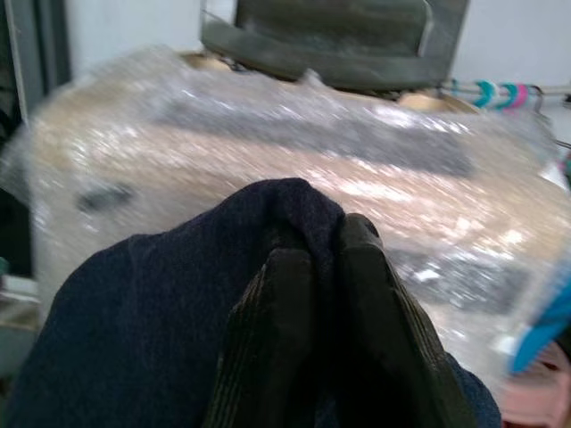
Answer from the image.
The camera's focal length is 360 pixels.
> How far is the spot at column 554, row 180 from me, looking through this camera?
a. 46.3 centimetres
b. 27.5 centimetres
b
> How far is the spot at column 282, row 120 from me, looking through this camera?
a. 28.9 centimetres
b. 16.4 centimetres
a
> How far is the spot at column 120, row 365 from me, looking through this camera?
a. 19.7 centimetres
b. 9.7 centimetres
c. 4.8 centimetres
b
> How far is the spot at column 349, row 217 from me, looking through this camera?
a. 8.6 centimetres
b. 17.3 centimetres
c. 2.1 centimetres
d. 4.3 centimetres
a
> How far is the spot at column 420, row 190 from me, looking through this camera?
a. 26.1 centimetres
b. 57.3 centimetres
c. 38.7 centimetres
a
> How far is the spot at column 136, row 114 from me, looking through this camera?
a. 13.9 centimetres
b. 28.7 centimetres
b
